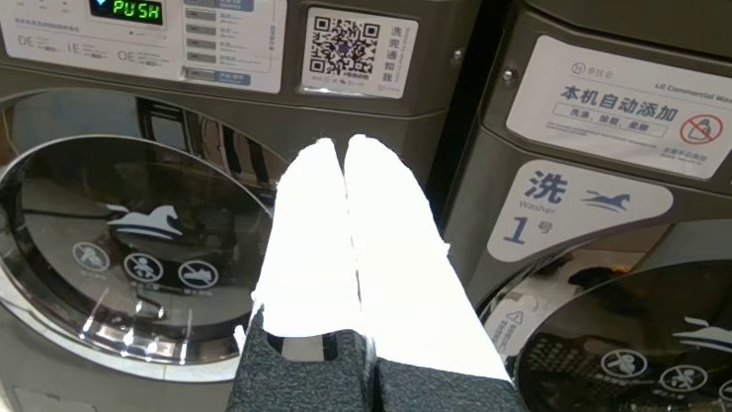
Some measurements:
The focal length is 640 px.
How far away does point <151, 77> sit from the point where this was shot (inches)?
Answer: About 24.2in.
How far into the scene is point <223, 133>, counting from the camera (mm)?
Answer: Point <223, 133> sits about 669mm away.
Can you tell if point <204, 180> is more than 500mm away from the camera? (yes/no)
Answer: yes
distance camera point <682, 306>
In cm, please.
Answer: I'd estimate 77.8cm.
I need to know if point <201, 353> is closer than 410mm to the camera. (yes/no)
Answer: no
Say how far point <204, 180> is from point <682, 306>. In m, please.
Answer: ~0.563m
